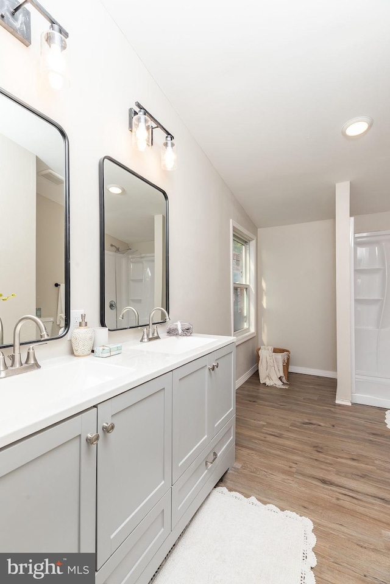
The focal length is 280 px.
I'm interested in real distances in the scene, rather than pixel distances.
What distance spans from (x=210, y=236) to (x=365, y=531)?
224 centimetres

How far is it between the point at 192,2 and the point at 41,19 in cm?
76

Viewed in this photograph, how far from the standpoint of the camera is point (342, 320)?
2.92m

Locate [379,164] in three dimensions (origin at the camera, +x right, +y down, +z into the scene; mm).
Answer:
(1722, -1188, 2611)

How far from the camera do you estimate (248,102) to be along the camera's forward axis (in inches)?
79.7

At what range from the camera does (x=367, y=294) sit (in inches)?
135

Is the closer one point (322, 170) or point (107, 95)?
point (107, 95)

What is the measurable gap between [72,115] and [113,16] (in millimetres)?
731

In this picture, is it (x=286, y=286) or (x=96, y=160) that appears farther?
(x=286, y=286)

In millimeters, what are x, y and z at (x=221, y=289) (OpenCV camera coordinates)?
(277, -22, 2936)

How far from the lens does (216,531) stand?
133cm

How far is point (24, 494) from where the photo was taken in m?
0.62

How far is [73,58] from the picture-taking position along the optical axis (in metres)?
1.30

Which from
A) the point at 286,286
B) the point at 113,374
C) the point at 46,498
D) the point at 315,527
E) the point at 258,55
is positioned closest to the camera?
the point at 46,498

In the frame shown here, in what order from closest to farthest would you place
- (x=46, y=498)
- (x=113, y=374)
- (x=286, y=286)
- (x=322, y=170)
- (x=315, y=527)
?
(x=46, y=498), (x=113, y=374), (x=315, y=527), (x=322, y=170), (x=286, y=286)

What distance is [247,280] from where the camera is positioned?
4062mm

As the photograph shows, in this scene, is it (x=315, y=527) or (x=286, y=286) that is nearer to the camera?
(x=315, y=527)

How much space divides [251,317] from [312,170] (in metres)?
2.06

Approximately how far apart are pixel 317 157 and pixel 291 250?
64.3 inches

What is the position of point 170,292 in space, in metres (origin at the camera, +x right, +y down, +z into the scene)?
(-0.18, 0.01, 2.02)

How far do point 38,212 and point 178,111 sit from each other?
155 cm

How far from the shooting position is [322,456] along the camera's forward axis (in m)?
1.96

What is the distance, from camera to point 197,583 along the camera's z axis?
1.08 metres
